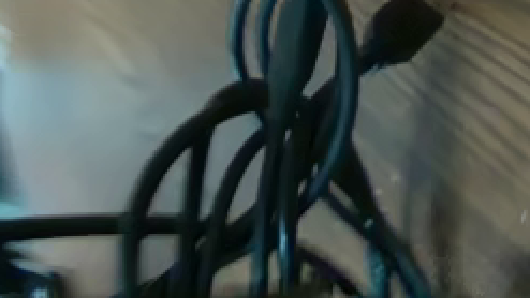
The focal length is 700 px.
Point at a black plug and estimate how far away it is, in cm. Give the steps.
Position in the image: (406, 20)
Edges: (376, 11), (417, 52)
Size in pixels = sqrt((417 - 376)**2 + (52 - 11)**2) = 58 px
Real size ~ 1.9 cm
Distance from the camera = focal length * real size / size in pixels = 700 * 1.9 / 58 = 22.9 cm
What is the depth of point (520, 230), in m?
0.191
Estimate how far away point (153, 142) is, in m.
0.416
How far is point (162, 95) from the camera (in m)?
0.411
